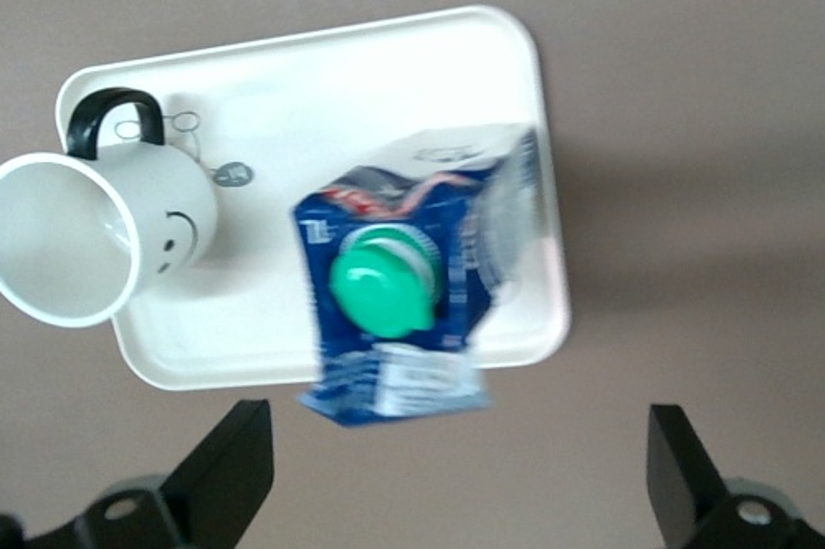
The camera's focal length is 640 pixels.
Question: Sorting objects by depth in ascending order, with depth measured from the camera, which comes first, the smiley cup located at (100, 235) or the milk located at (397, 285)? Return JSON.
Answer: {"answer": "the milk"}

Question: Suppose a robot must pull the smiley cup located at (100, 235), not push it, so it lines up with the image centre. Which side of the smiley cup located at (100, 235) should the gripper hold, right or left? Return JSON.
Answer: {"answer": "right"}

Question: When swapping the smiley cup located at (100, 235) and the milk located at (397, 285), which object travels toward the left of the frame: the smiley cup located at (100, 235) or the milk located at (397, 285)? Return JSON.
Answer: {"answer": "the milk"}

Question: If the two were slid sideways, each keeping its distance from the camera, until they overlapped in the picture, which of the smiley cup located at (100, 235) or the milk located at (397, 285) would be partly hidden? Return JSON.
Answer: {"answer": "the smiley cup"}

